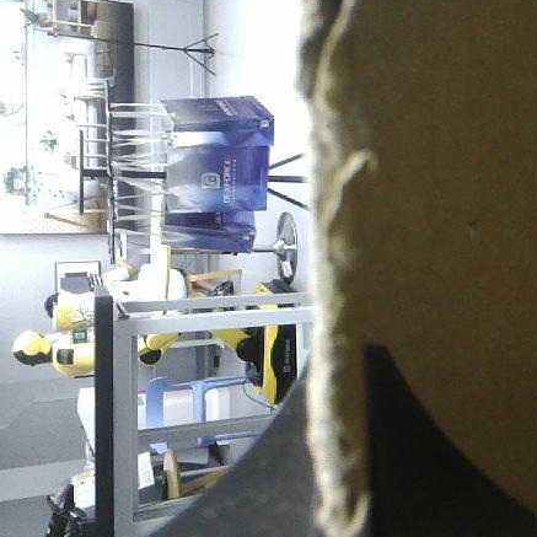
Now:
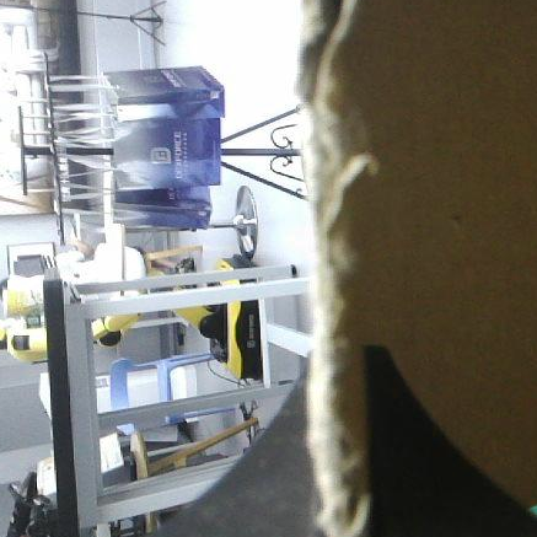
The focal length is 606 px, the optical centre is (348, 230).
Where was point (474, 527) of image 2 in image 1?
on the gripper
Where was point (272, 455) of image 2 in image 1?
on the gripper
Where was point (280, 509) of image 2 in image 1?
on the gripper
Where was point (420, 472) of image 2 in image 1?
on the gripper
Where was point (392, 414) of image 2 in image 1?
on the gripper
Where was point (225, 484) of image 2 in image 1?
on the gripper
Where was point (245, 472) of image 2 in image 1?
on the gripper
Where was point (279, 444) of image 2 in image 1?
on the gripper
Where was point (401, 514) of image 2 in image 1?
on the gripper
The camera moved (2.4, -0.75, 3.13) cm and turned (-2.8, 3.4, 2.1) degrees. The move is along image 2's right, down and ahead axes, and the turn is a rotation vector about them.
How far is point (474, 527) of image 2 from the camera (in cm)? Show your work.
In image 1: it moves with the camera, so can't triangulate
Depth by eye ~ 6.2 cm
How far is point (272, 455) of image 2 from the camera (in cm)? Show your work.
In image 1: it moves with the camera, so can't triangulate
Depth by eye ~ 7.9 cm
